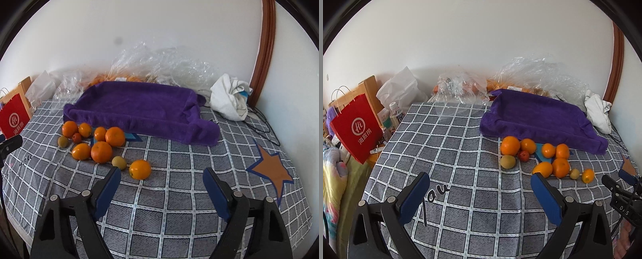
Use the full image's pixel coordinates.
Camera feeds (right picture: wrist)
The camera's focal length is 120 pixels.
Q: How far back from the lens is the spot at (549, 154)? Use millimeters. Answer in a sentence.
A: Along the camera's viewing axis, the spot at (549, 154) is 229 millimeters out.
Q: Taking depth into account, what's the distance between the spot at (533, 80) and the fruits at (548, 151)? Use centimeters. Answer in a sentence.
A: In the real scene, the spot at (533, 80) and the fruits at (548, 151) are separated by 35.9 centimeters, point to point.
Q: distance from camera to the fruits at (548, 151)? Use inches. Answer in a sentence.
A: The range from the camera to the fruits at (548, 151) is 9.1 inches.
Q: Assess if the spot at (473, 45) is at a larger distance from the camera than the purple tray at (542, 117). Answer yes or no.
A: Yes.
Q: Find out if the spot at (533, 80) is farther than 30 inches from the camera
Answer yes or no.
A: No.
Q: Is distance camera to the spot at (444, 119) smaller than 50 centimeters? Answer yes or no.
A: Yes.
